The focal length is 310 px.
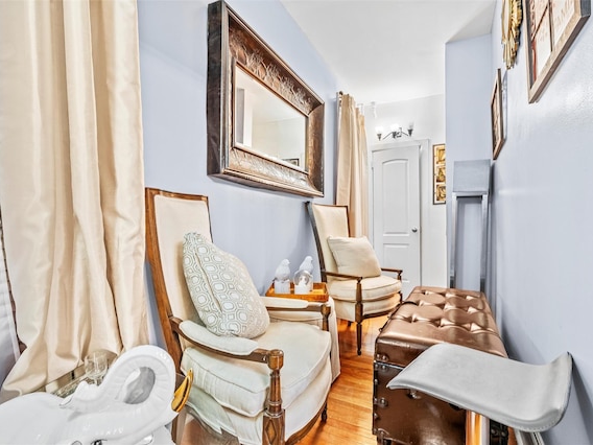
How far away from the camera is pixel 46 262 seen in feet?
2.96

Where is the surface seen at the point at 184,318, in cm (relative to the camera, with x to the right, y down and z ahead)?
(-50, 43, 137)

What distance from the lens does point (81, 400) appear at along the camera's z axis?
70 cm

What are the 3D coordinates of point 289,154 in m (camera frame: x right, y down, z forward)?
(-0.06, -0.60, 2.69)

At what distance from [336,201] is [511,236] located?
199cm

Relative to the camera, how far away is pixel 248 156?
79.5 inches

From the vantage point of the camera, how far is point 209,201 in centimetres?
178

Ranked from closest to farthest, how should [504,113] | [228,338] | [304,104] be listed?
[228,338] < [504,113] < [304,104]

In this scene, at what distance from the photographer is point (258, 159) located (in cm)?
214

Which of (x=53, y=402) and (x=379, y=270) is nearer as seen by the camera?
(x=53, y=402)

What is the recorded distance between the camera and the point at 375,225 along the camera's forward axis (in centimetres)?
450

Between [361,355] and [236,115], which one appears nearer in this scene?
[236,115]

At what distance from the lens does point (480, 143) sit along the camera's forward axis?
290cm

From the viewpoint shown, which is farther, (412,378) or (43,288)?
(43,288)

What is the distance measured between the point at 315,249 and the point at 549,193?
2279 millimetres

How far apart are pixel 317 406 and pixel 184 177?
1263 mm

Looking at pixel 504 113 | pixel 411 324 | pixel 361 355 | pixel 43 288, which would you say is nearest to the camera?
pixel 43 288

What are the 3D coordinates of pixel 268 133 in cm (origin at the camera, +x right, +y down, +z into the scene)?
(-21, -69, 236)

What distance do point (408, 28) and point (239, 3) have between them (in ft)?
5.33

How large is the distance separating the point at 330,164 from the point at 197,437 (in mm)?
3004

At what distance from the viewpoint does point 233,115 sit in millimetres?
1886

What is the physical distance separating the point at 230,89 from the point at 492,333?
1.86 m

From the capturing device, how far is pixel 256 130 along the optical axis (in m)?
2.17
